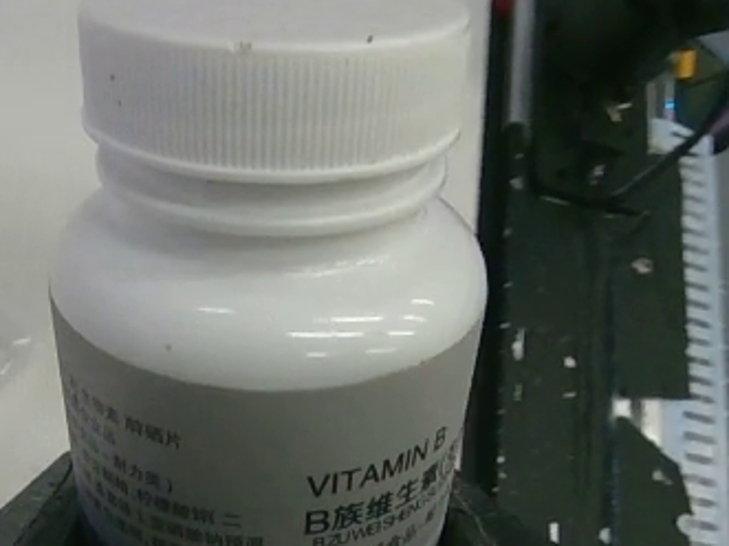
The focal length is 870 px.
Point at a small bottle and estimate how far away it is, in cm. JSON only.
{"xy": [269, 289], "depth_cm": 8.2}
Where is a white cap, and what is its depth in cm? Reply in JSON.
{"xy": [236, 73], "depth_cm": 7.2}
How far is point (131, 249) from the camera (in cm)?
8.6
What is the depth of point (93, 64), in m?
0.08
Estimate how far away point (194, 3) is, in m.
0.08
